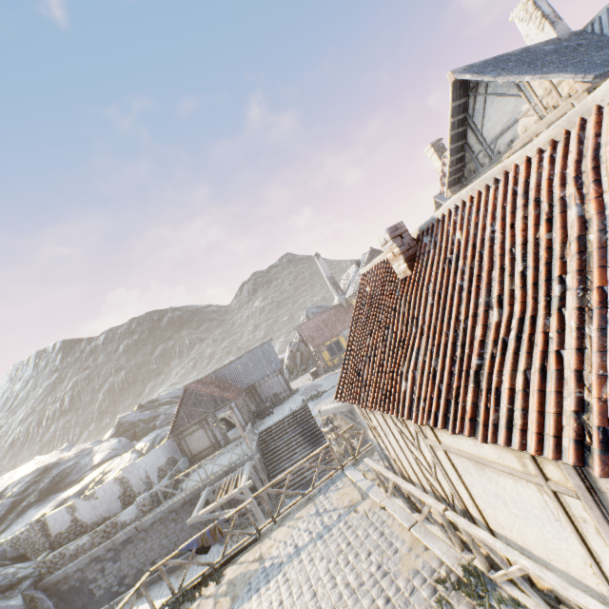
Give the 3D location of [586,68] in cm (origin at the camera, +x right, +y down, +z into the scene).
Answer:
(705, -591, 761)

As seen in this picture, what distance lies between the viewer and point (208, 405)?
25.1m

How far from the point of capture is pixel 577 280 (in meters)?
3.30

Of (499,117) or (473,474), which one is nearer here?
(473,474)

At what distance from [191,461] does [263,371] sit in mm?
9824

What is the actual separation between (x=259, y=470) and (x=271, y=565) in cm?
1138

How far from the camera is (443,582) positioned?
5.50 metres

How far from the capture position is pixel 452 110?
1016 cm

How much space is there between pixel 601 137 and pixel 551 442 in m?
3.54

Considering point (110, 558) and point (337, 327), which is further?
point (337, 327)

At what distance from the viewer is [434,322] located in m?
5.59

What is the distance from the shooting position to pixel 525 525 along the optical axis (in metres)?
4.16

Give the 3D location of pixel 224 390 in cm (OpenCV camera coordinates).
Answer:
(-700, 749, 2650)

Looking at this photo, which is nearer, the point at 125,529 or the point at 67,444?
the point at 125,529

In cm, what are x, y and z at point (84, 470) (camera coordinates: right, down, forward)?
(-2106, 1587, 2911)

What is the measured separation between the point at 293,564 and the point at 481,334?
26.2 feet

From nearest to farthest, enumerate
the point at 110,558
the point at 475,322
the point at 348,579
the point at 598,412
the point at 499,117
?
the point at 598,412 < the point at 475,322 < the point at 348,579 < the point at 499,117 < the point at 110,558

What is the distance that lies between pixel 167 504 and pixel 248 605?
1400 cm

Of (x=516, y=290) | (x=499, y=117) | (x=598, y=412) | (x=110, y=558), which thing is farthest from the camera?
(x=110, y=558)

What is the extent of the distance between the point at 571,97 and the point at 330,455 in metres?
20.3

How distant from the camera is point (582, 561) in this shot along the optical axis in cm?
354

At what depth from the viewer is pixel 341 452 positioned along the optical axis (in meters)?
19.6

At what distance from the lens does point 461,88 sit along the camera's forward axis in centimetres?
1001
